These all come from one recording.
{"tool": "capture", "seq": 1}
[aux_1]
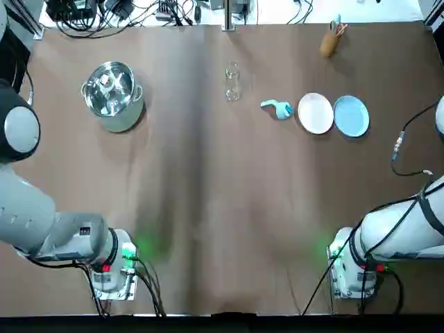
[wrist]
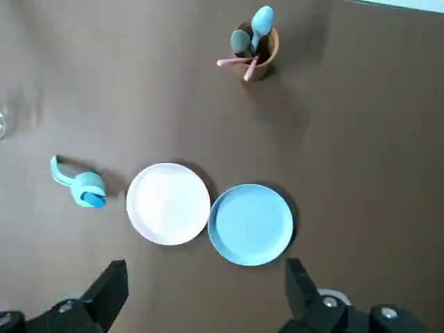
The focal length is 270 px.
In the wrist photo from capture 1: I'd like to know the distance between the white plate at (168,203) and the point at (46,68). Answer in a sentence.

That's roughly 0.399m.

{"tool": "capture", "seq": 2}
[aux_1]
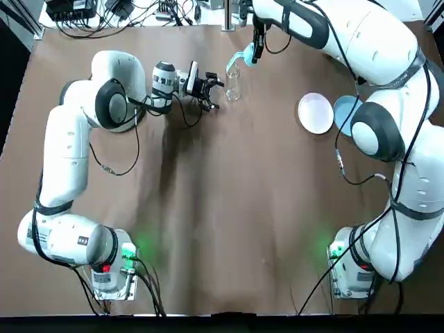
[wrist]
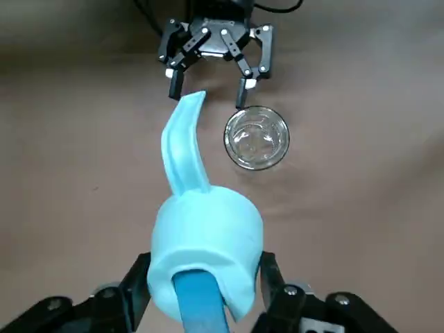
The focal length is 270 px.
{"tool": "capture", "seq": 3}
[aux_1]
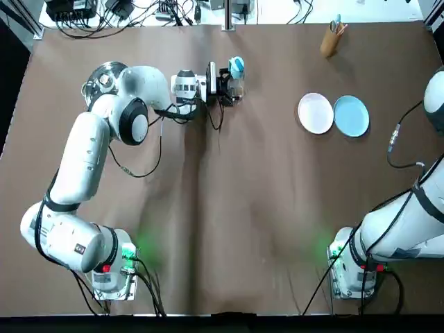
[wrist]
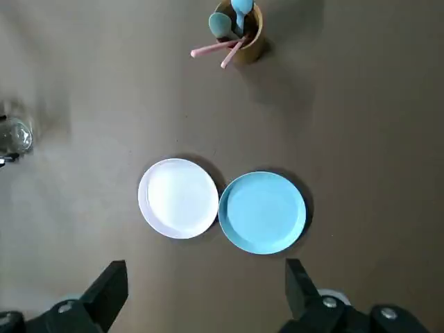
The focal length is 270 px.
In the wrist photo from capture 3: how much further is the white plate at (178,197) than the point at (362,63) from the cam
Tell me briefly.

Looks like 0.108m.

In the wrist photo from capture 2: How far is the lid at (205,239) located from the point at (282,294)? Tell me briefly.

Somewhere around 0.041m.

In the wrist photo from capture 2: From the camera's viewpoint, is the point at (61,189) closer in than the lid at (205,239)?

no

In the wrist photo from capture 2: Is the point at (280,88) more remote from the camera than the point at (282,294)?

yes

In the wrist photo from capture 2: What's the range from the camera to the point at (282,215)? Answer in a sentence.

Its depth is about 0.420m.

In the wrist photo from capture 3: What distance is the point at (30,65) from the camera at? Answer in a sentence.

The point at (30,65) sits about 0.610m away.

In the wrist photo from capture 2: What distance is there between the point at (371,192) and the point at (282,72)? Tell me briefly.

Roughly 0.232m.

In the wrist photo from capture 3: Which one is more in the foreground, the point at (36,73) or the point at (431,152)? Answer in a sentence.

The closer one is the point at (431,152).

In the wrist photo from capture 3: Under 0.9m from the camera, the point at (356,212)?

yes

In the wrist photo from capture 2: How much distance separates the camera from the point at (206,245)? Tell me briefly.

Roughly 0.123m.

